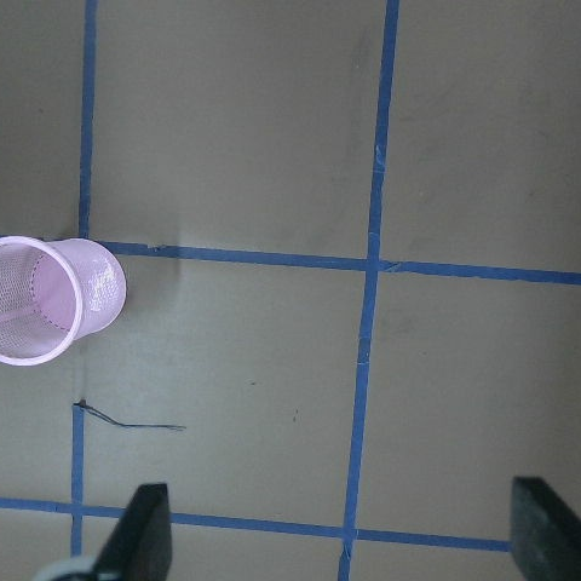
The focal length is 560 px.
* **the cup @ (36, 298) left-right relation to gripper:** Left.
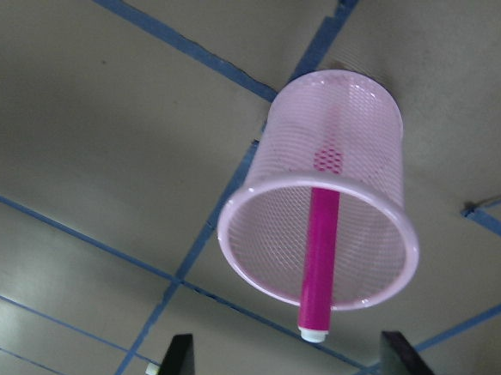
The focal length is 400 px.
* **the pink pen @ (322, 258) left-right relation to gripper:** Right.
